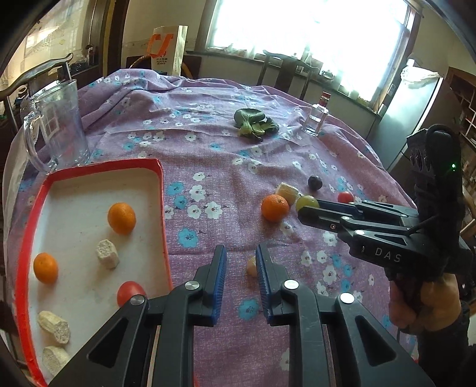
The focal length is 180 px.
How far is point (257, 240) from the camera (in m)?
0.220
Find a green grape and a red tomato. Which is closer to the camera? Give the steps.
Green grape: at (309, 200), depth ≈ 18.3 cm
Red tomato: at (129, 288), depth ≈ 12.6 cm
Depths: 12.6 < 18.3
Answer: red tomato
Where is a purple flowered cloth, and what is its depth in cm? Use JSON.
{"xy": [219, 175], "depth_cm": 28.0}
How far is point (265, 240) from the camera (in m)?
0.223
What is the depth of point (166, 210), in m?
0.216
